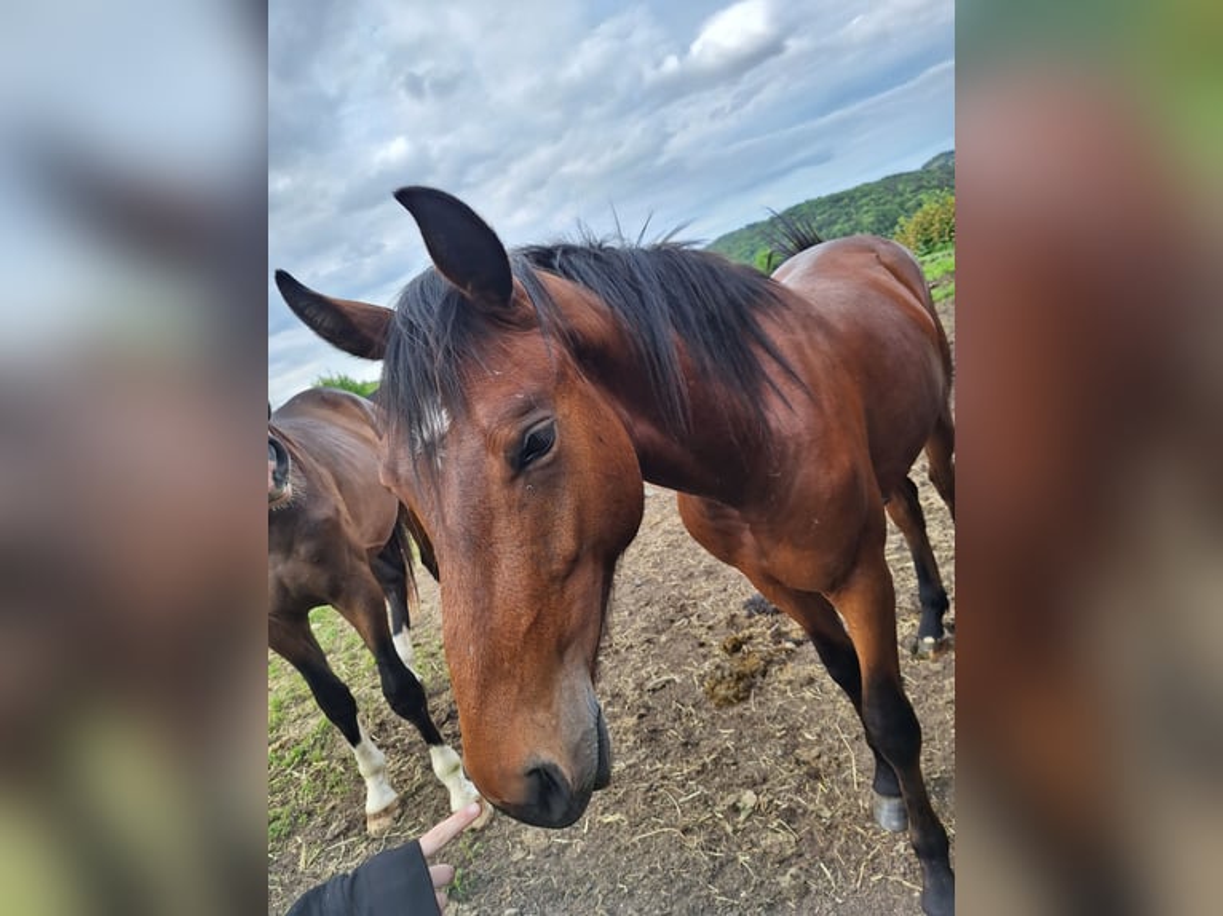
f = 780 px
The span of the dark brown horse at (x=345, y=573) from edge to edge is 1.8 feet.
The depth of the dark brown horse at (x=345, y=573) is 8.4 feet.
